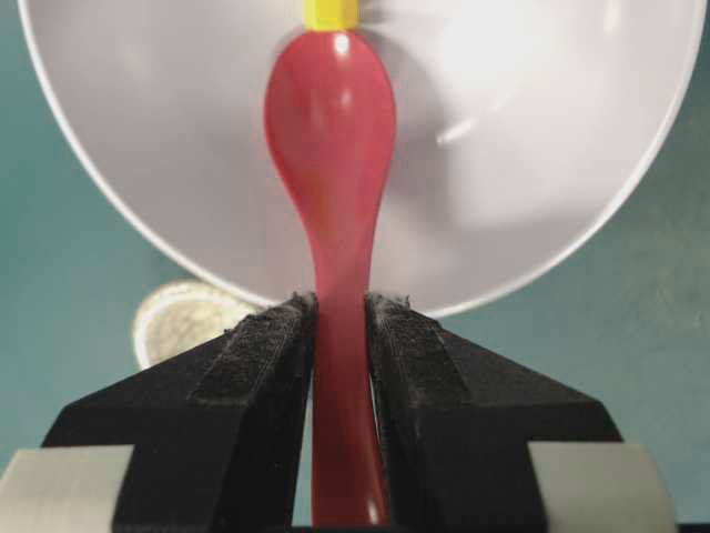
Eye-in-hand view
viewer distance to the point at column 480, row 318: 26.5 cm
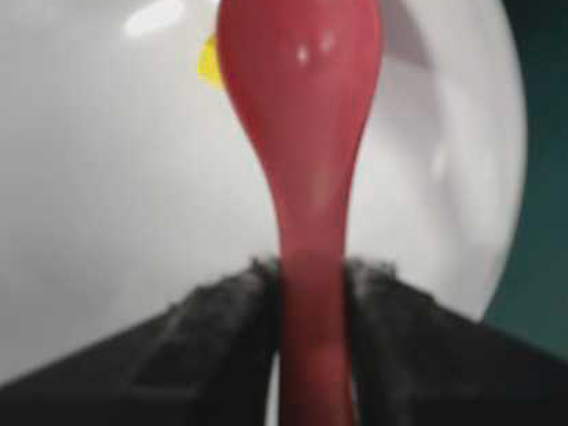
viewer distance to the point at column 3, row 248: 23.7 cm
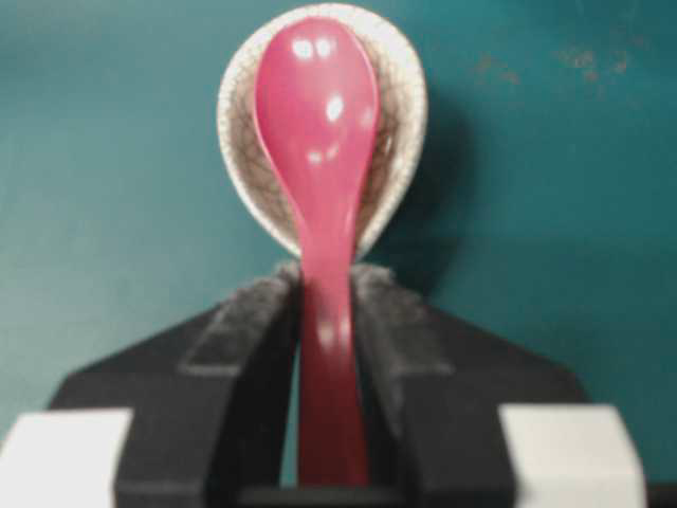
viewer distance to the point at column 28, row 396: 22.4 cm
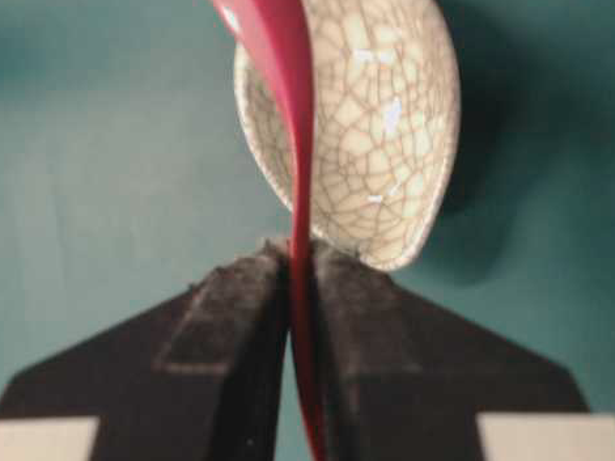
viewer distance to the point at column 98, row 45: 29.6 cm
